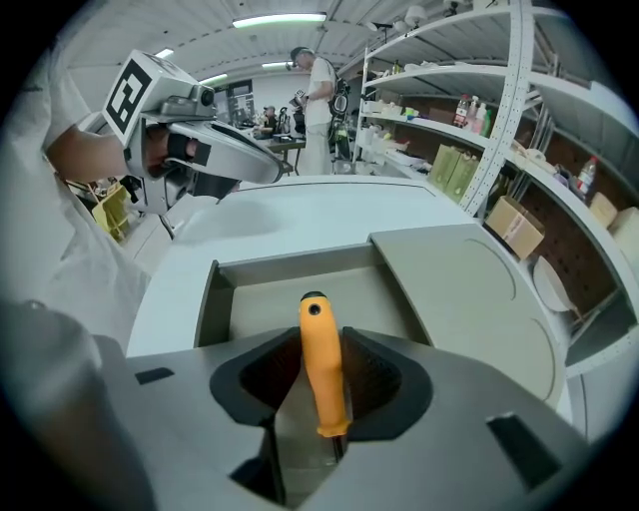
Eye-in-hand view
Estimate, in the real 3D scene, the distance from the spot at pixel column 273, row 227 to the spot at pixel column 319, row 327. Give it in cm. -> around 15.9 cm
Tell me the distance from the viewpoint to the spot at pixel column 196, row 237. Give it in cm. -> around 19.4 cm
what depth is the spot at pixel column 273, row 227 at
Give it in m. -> around 0.210 m
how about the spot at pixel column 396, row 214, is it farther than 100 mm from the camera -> yes
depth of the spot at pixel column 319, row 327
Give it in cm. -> around 9.9 cm
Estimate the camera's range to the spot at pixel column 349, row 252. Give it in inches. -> around 5.2 in
